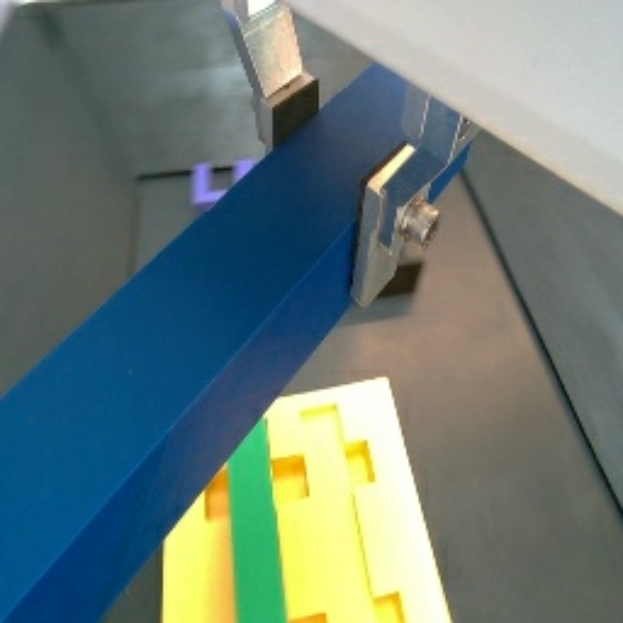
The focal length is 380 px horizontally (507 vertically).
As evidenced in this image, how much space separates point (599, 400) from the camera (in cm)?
43.6

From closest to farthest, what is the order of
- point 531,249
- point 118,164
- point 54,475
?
point 54,475 < point 531,249 < point 118,164

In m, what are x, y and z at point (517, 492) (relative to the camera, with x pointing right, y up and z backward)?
(0.230, -0.145, -0.408)

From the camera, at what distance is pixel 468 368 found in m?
0.476

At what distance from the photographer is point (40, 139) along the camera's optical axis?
1.569 ft

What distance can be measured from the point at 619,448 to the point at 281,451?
1.214 ft

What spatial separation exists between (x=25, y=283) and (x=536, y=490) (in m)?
0.567

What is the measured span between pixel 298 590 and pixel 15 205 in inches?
16.54

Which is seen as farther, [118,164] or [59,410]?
[118,164]

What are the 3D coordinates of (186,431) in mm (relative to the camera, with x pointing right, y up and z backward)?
(-32, -24, -103)

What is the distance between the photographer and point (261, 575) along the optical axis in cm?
29.3

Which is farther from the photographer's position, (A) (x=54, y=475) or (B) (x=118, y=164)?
(B) (x=118, y=164)

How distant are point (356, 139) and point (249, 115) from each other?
1.699 feet

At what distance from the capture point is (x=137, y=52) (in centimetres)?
58.1

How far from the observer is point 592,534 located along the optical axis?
0.391 m

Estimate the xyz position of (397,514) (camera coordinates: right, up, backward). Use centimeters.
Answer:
(8.5, -13.6, -34.3)

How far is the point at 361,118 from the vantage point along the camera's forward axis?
0.155m

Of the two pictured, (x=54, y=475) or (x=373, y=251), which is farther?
(x=373, y=251)

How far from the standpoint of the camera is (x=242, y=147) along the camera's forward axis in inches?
24.62

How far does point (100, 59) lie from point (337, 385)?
511mm

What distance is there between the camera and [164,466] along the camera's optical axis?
101 mm

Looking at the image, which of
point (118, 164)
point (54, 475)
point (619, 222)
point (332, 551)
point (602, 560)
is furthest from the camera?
point (118, 164)

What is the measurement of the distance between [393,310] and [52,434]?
45.7 centimetres
